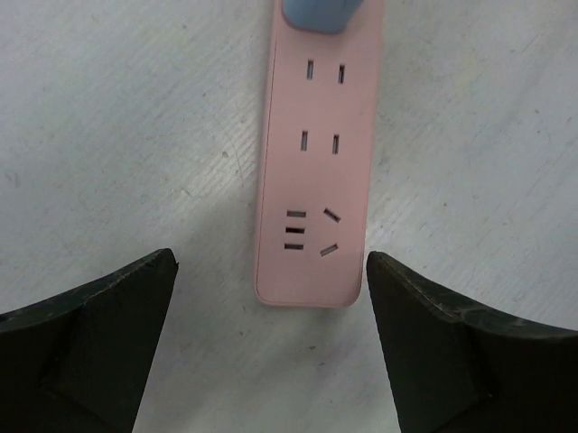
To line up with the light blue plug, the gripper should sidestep right.
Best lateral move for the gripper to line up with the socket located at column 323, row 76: right.
